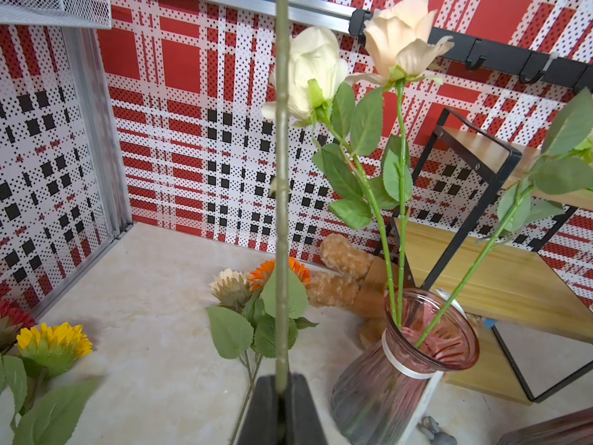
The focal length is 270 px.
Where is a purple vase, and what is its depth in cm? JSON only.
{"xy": [389, 394], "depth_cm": 31.6}
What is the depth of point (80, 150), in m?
0.53
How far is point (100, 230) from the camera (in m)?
0.64
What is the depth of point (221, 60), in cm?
46.8
